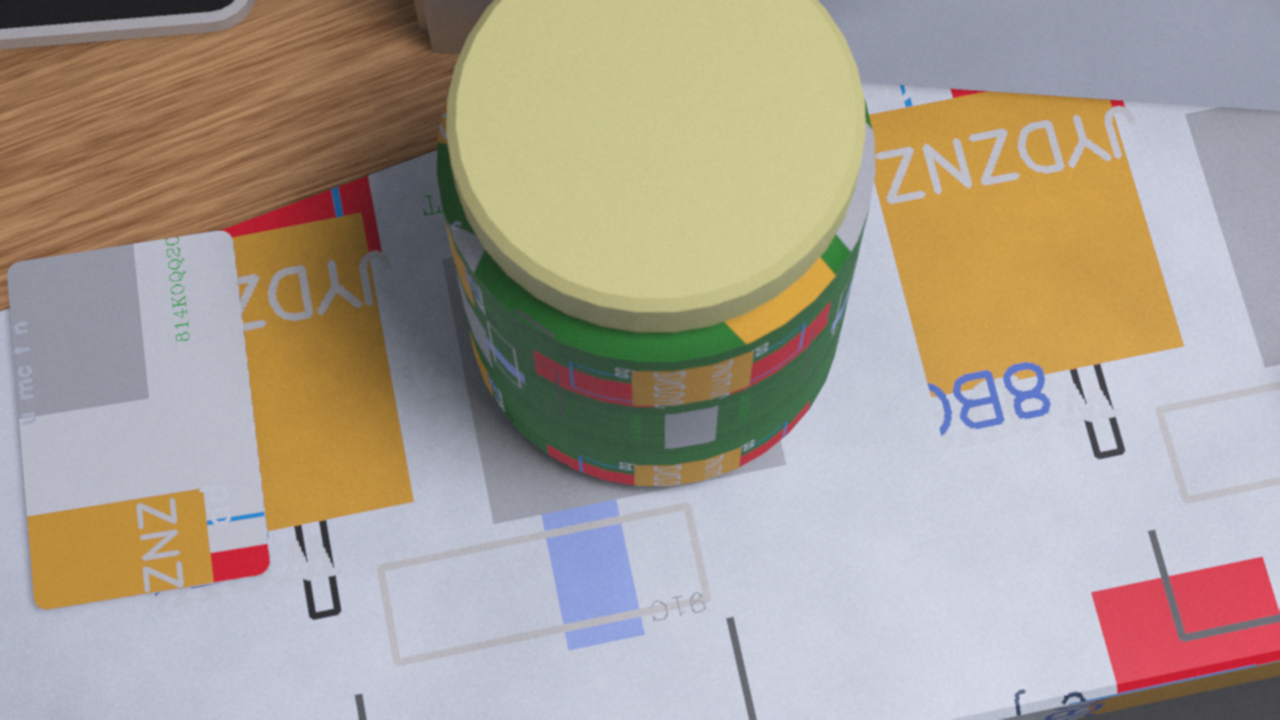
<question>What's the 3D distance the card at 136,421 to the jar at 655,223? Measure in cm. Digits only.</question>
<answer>16.4</answer>
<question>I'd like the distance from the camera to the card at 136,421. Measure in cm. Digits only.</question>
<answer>53.5</answer>
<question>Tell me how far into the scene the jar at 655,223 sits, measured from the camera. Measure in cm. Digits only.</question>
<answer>43.1</answer>
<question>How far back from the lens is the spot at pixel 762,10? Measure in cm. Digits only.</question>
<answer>44.5</answer>
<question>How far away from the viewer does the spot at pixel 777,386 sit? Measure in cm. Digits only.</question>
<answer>48.3</answer>
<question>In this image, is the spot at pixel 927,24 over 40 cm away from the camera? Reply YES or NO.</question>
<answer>YES</answer>
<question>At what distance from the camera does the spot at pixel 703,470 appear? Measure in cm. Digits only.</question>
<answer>51.8</answer>
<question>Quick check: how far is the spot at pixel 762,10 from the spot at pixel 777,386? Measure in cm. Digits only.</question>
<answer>8.3</answer>
